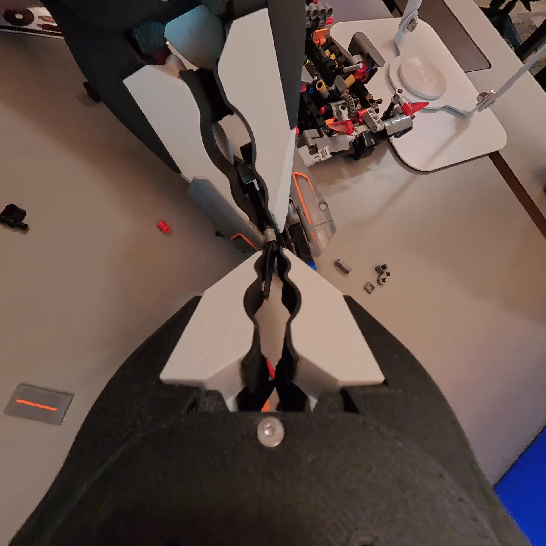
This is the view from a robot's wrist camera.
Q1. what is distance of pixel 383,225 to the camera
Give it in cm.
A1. About 22.5cm

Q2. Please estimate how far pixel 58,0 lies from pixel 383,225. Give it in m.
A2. About 0.239m

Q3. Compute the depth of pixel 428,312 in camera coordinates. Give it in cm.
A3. About 20.8cm

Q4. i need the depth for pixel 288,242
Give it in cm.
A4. About 16.8cm

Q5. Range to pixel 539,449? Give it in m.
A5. About 0.181m

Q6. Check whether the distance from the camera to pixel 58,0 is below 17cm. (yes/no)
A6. Yes

